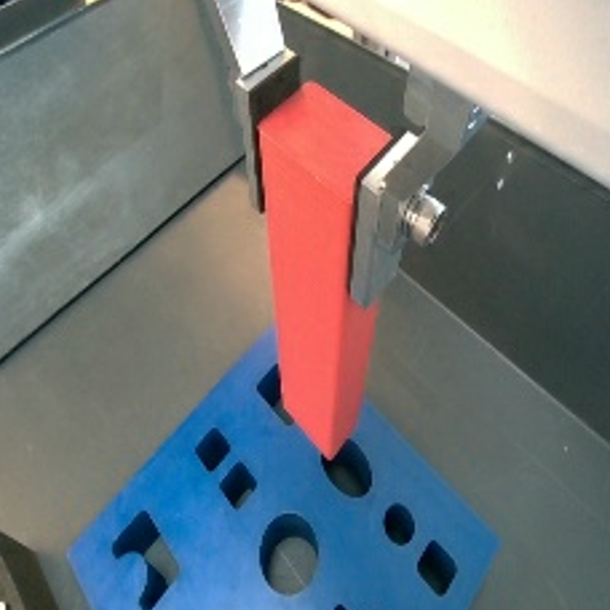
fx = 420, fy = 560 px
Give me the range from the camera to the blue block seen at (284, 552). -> Somewhere near 336 mm.
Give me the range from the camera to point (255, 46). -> Somewhere near 125 mm.
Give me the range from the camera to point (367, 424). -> Somewhere near 343 mm.
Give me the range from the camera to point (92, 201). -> Somewhere near 497 mm.
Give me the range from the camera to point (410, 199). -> Somewhere near 108 mm.
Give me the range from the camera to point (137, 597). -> Somewhere near 287 mm.
